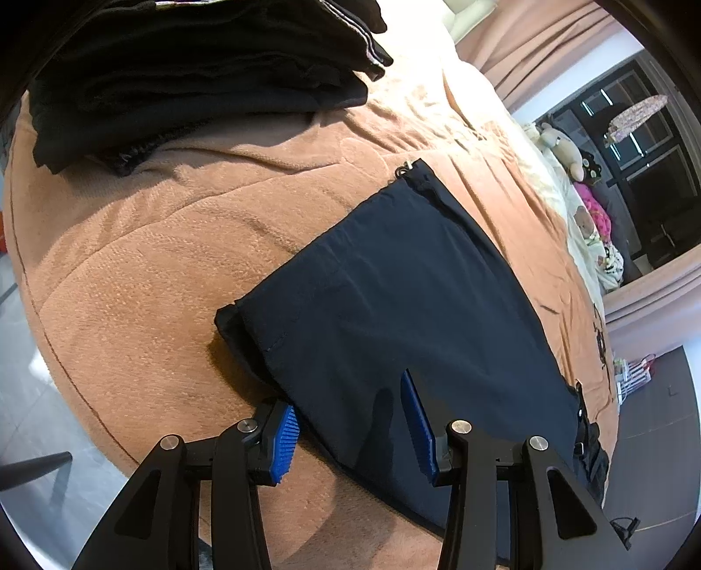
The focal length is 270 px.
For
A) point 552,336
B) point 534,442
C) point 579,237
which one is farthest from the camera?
point 579,237

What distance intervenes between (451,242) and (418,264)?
0.176 ft

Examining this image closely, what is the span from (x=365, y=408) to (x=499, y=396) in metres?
0.121

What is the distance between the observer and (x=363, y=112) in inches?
10.08

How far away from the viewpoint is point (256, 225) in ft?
0.428

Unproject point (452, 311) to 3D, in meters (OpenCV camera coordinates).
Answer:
(0.068, 0.005, 0.175)

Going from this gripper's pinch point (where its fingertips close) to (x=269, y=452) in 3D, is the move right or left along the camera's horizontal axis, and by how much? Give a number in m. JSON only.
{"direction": "left", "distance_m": 0.023}

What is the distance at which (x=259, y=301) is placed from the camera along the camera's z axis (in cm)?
11.0

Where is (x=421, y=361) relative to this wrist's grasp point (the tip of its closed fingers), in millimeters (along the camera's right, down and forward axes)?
(38, -3, 12)

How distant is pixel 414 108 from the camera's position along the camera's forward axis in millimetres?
366

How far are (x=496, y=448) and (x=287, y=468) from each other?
0.216 feet

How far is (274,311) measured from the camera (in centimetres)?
11.3

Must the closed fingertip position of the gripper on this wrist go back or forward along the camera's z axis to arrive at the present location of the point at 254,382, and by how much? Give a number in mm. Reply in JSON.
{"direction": "back", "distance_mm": 30}

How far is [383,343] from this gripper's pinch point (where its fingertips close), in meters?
0.022

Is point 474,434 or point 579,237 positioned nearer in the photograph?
point 474,434

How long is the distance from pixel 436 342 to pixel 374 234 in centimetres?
7.8

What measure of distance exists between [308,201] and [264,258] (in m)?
0.055

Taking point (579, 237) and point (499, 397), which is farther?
point (579, 237)

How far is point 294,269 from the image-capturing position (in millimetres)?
128

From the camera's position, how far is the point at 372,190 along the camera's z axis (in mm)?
202

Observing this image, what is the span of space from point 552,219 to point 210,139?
0.866 m

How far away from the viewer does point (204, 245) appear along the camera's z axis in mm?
110

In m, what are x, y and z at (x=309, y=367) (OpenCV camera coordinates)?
(-0.018, 0.027, 0.111)

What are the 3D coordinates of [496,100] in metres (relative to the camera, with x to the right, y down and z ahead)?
(0.578, -0.811, 0.742)

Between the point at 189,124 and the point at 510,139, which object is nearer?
the point at 189,124

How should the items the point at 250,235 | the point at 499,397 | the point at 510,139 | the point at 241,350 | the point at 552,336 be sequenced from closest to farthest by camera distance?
1. the point at 241,350
2. the point at 250,235
3. the point at 499,397
4. the point at 552,336
5. the point at 510,139

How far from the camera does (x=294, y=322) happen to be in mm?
115
